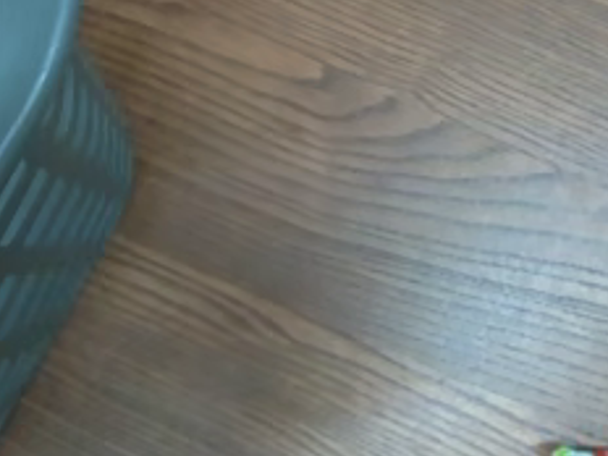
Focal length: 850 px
Q: Tell me the distance from the viewpoint to pixel (184, 286). I need it in centimeters. Answer in a sentence.
A: The z-distance from the camera to pixel (184, 286) is 44.0 cm.
Q: Range to pixel (237, 182) in centimeters? Answer in a sentence.
A: Looking through the camera, pixel (237, 182) is about 44.2 cm away.
Q: How far off is pixel (150, 362) from pixel (184, 286) in centimeters? Tell me briefly.
A: Straight-line distance, pixel (184, 286) to pixel (150, 362): 4.2 cm.
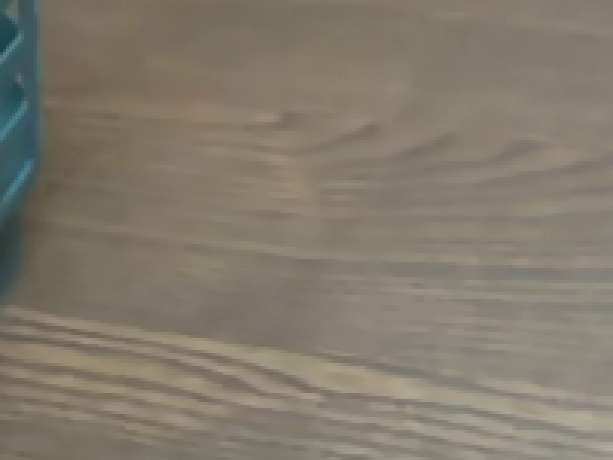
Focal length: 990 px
Q: Tell me the distance from the viewpoint to pixel (364, 193). I need it in centimeters. Answer in a sentence.
A: The z-distance from the camera to pixel (364, 193) is 36.0 cm.
Q: Range to pixel (175, 446) in centimeters? Answer in a sentence.
A: Looking through the camera, pixel (175, 446) is about 28.0 cm away.
Q: How far off is pixel (324, 83) from pixel (294, 248) in centimeters? Tell me briefly.
A: Straight-line distance, pixel (294, 248) to pixel (324, 83): 10.1 cm.
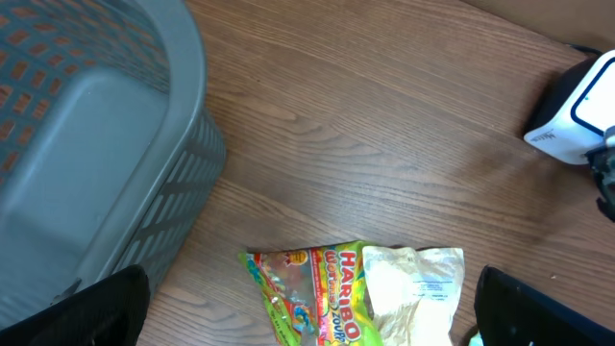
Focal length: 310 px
Q: Tell me the distance from the viewpoint to pixel (267, 94). I need it in centimeters. Answer in a sentence.
A: The z-distance from the camera to pixel (267, 94) is 44.4 cm.
Q: Range to pixel (273, 67) in centimeters? Answer in a sentence.
A: Looking through the camera, pixel (273, 67) is about 44.7 cm away.
Q: How far off is pixel (480, 236) from pixel (312, 16) in centimeters? Tell me briefly.
A: Straight-line distance, pixel (312, 16) to pixel (480, 236): 39.7 cm.
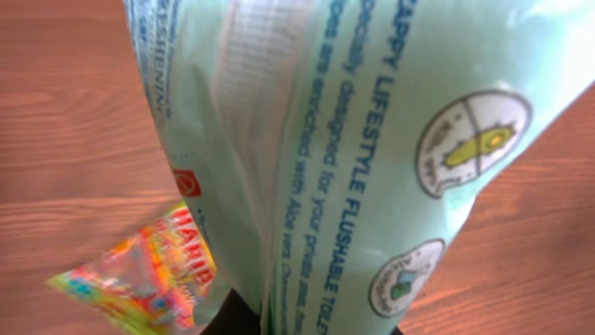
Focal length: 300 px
Q: Tell me the distance from the viewpoint to pixel (90, 96). I need it in centimeters. Answer in a sentence.
A: The z-distance from the camera to pixel (90, 96) is 34.3 cm.
Q: Range to pixel (149, 251) in centimeters? Answer in a sentence.
A: Looking through the camera, pixel (149, 251) is about 30.2 cm away.
Q: How far off is pixel (72, 278) from pixel (18, 257) in centimeters? Tell me briefly.
A: Straight-line distance, pixel (18, 257) to pixel (72, 278): 6.6 cm.
